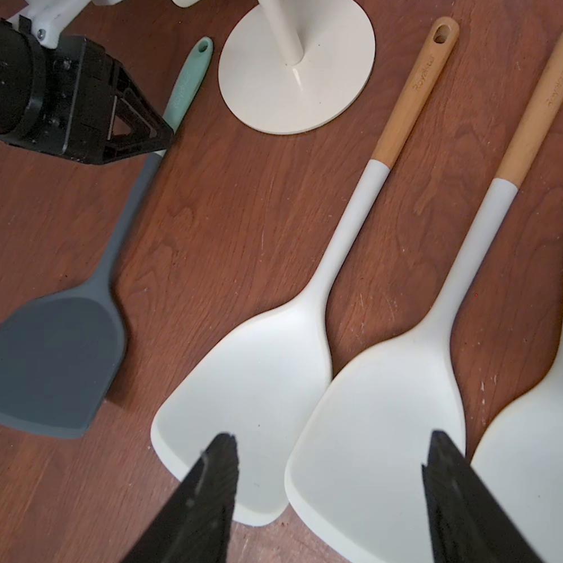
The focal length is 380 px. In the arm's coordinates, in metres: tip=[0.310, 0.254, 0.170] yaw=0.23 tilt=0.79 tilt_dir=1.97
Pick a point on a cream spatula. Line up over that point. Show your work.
Cream spatula: pixel (372, 434)
Going straight down, the gripper lands at: (373, 408)
Offset right in the image ≈ 0.000 m
Offset up in the image ≈ -0.012 m
Image right, in the arm's axes = (cos(yaw), sin(yaw)) = (cos(0.23), sin(0.23)) = (0.974, 0.228)
Image up, in the arm's axes = (-sin(yaw), cos(yaw)) = (-0.228, 0.974)
Move = offset right × image right + offset up × image up = 0.000 × (0.974, 0.228) + (-0.012) × (-0.228, 0.974) = (0.003, -0.012) m
Goal = tip + move = (0.310, 0.254) + (0.003, -0.012) = (0.313, 0.242) m
Distance to move = √(0.003² + (-0.012)²) = 0.012 m
Lined up to begin with (within 0.02 m)? 0.012 < 0.02, so yes
